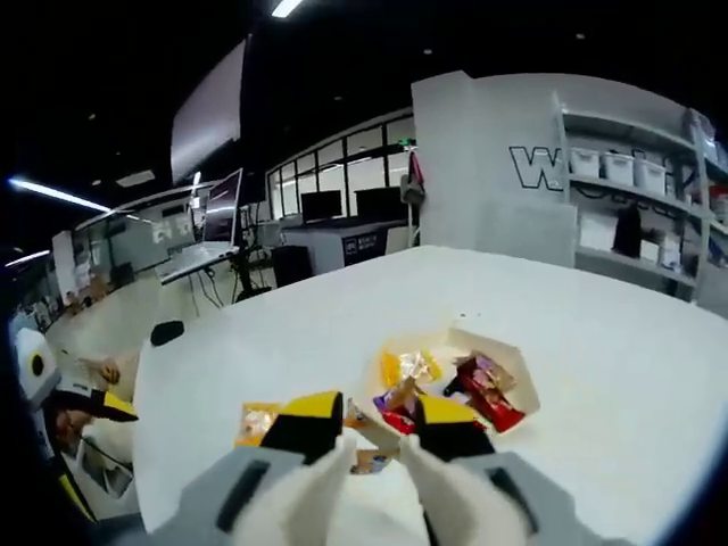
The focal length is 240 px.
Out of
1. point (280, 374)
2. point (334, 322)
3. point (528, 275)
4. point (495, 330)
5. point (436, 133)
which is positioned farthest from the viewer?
point (436, 133)

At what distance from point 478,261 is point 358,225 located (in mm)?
1629

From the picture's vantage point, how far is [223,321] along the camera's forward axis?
466 mm

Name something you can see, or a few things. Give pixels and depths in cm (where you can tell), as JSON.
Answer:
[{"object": "flat orange snack packet", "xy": [253, 422], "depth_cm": 20.2}, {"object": "tray", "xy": [518, 377], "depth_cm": 24.1}, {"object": "white round table", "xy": [592, 342]}, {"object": "gold-brown foil wrapper", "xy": [366, 461], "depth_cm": 9.5}]

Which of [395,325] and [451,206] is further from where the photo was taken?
[451,206]

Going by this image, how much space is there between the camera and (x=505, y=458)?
4.9cm

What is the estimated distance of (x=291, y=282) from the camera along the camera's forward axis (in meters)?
2.604

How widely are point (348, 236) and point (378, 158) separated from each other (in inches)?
83.70

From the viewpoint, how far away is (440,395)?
0.775 ft

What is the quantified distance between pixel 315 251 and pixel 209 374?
2.213m

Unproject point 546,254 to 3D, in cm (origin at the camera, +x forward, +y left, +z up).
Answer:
(78.7, -69.5, 13.4)

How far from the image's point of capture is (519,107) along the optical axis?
158.8cm

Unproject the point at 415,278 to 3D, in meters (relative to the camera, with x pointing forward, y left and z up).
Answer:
(0.671, -0.113, 0.025)

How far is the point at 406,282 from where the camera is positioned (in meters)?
0.644

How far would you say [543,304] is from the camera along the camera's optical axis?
45.5 cm

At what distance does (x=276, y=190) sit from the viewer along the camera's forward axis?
529.7cm

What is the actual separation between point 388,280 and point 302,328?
0.308m

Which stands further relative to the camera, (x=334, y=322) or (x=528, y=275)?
(x=528, y=275)
